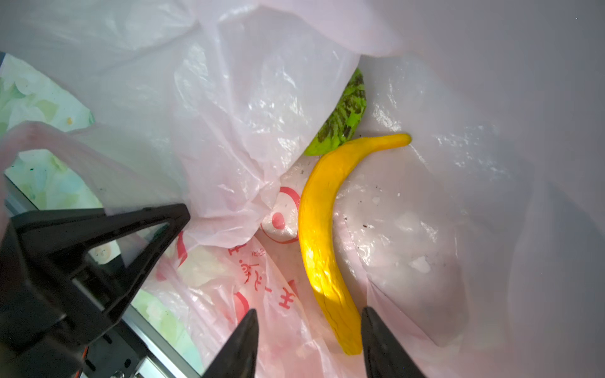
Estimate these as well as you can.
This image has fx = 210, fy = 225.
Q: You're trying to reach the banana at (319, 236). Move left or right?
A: right
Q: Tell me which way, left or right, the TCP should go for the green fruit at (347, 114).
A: right
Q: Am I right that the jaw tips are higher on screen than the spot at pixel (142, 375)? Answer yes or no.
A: yes
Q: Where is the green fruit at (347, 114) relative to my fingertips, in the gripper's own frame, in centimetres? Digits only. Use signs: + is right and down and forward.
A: (3.4, -6.6, 11.3)
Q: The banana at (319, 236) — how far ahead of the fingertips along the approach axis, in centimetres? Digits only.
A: 7.8
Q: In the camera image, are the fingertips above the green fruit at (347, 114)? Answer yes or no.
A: no
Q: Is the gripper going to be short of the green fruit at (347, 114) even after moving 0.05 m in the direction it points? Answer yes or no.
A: yes
